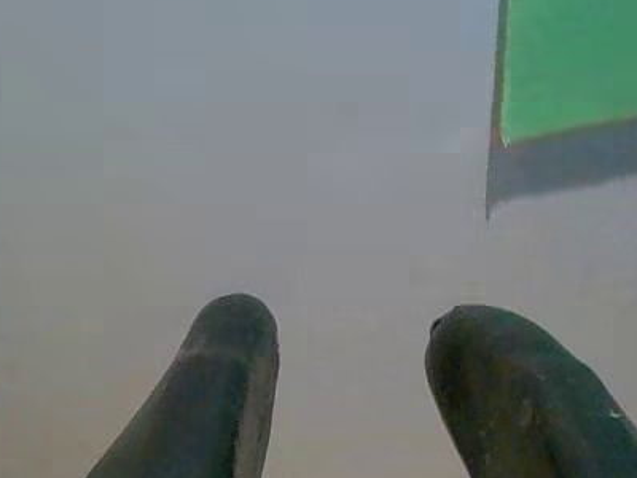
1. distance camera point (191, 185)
Maybe 37.3 cm.
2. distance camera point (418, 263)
Maybe 44.8 cm.
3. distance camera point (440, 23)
Maybe 35.0 cm.
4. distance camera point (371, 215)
Maybe 41.5 cm.
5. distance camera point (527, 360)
Maybe 7.4 cm.
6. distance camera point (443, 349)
Maybe 9.4 cm.
